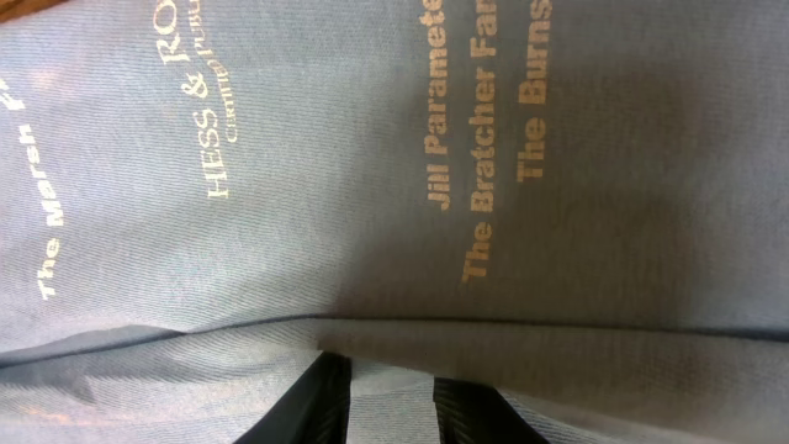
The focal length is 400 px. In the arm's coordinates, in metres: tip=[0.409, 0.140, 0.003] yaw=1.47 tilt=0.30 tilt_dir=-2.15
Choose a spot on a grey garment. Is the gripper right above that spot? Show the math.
Grey garment: at (620, 316)
Going straight down, the gripper lands at: (390, 367)
Offset right in the image ≈ 0.047 m
Offset up in the image ≈ 0.020 m
Image right, in the arm's axes = (cos(yaw), sin(yaw)) = (cos(1.47), sin(1.47)) = (0.101, 0.995)
Image up, in the arm's axes = (-sin(yaw), cos(yaw)) = (-0.995, 0.101)
Move = offset right × image right + offset up × image up = 0.047 × (0.101, 0.995) + 0.020 × (-0.995, 0.101) = (-0.015, 0.049) m
Goal = tip + move = (0.409, 0.140) + (-0.015, 0.049) = (0.394, 0.189) m
Length of the move = √((-0.015)² + 0.049²) = 0.051 m
Lined up (within 0.02 m)? 0.051 ≥ 0.02, so no
